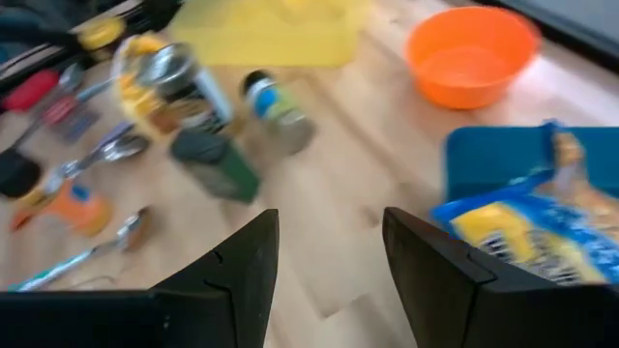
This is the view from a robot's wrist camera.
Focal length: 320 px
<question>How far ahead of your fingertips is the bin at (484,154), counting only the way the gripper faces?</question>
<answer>About 137 millimetres.</answer>
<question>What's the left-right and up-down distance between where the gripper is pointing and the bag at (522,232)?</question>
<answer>116 millimetres to the right and 43 millimetres down.</answer>
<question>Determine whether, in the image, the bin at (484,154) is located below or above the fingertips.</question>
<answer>Above.</answer>
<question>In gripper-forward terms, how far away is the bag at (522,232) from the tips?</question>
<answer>About 66 millimetres.</answer>
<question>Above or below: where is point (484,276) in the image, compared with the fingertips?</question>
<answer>Below.</answer>
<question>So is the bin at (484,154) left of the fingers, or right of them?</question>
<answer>Right.</answer>
